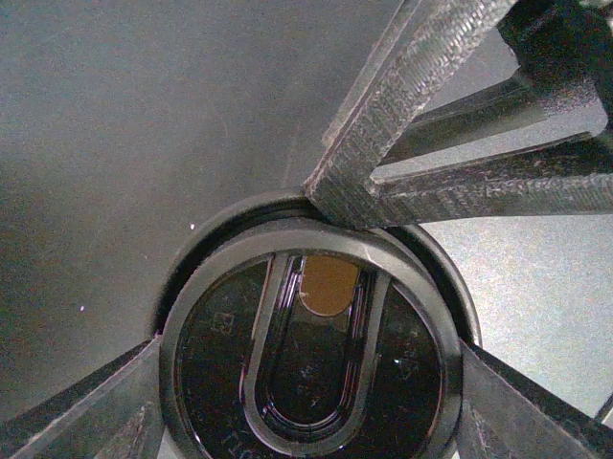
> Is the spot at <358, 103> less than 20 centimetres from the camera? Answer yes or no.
yes
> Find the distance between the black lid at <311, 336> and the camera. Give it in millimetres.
90
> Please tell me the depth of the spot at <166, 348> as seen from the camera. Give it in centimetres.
9
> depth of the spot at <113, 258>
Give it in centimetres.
21
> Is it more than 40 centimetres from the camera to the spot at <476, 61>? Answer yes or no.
no
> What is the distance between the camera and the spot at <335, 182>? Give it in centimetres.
8
